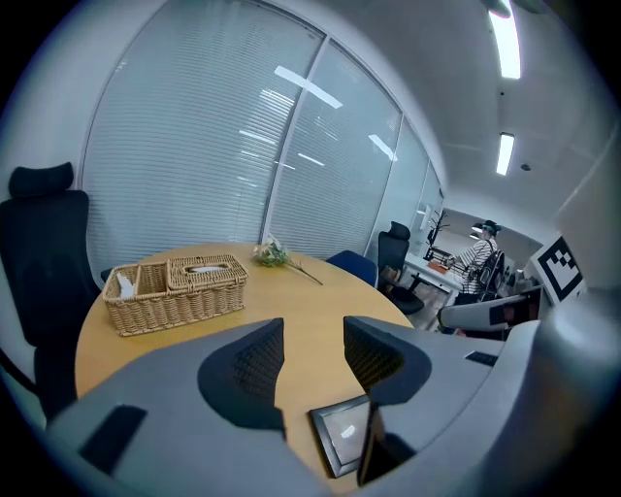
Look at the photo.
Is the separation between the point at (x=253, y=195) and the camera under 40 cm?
no

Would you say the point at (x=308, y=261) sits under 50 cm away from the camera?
no

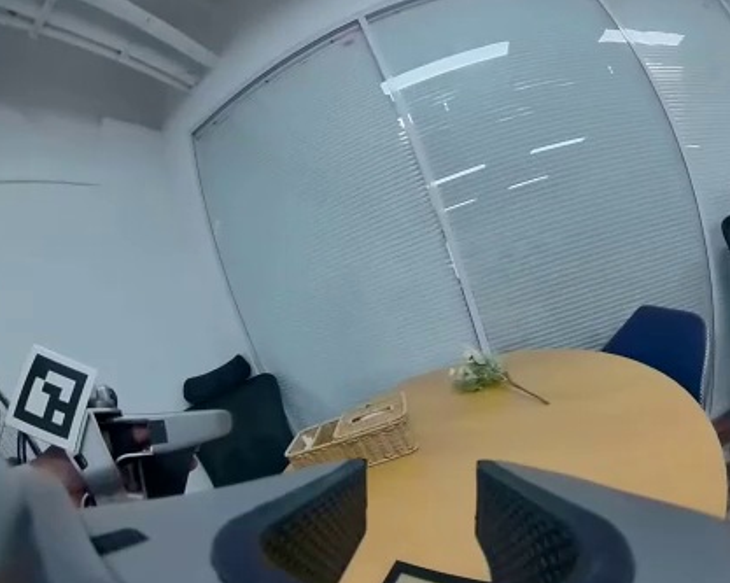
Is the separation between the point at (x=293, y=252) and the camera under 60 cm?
no

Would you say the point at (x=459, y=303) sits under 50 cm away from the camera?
no

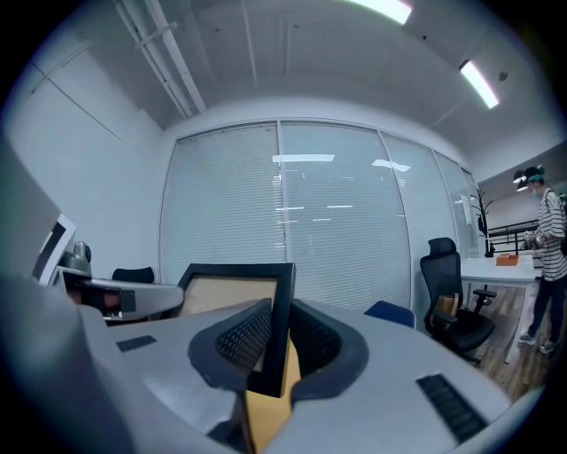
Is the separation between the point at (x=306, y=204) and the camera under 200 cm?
yes

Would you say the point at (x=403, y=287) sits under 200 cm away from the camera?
yes

